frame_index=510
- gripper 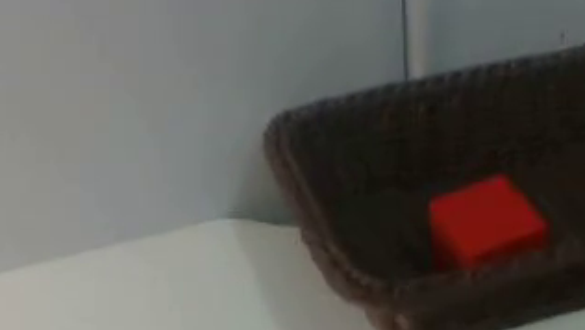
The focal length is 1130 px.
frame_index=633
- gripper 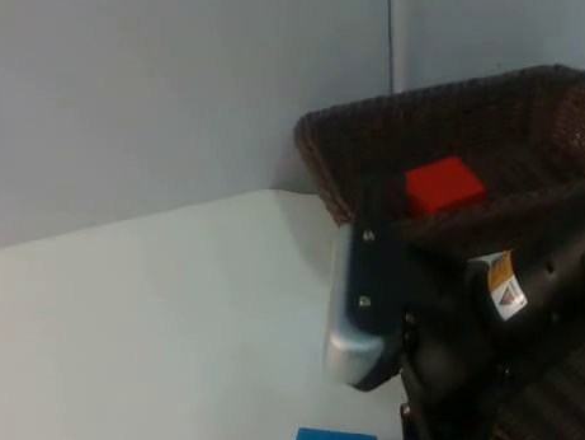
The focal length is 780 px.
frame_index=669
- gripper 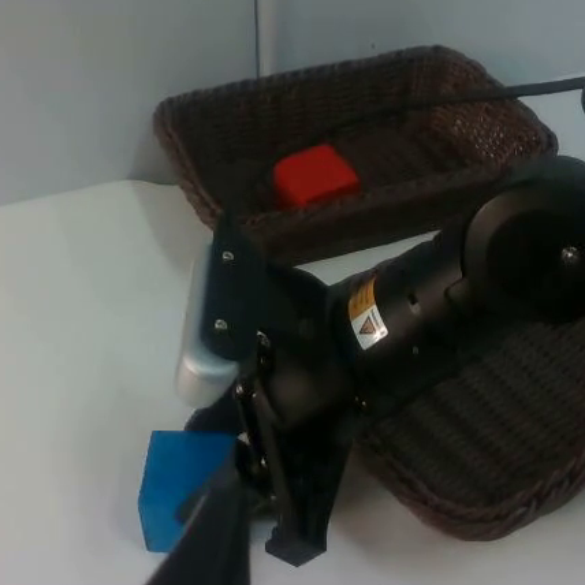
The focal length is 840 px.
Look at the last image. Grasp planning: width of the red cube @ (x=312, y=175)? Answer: Roughly 59mm.
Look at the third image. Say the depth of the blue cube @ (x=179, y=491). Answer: About 441mm.
